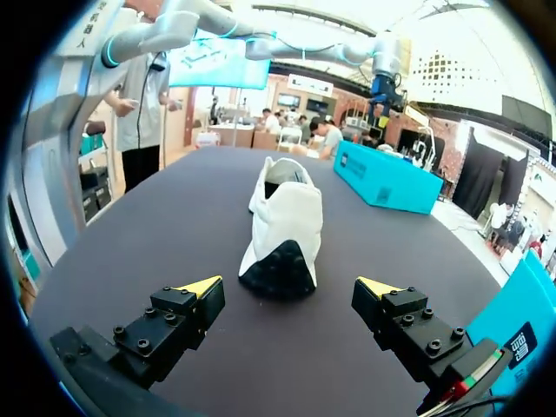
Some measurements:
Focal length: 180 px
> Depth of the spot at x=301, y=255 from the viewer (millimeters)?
165 mm
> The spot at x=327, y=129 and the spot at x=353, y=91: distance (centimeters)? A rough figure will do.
516 cm
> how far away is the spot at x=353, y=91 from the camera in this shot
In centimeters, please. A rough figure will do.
529 cm
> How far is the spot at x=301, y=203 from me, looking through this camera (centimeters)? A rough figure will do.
16 cm
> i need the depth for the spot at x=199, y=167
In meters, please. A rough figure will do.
0.54 m
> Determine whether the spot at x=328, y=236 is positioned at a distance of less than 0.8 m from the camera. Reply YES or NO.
YES
